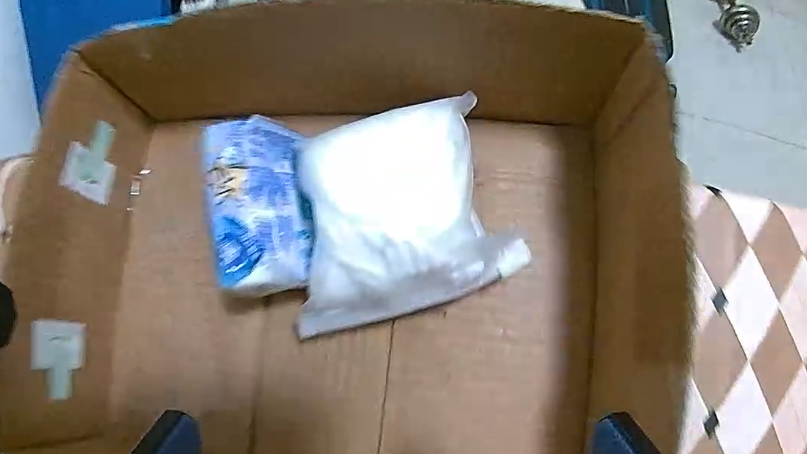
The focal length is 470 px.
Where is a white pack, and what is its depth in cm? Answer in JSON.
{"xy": [400, 242], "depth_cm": 22.2}
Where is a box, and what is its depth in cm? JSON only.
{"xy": [413, 449], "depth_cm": 25.7}
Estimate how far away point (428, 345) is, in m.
0.267
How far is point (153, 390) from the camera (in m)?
0.274
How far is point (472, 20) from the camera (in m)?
0.197
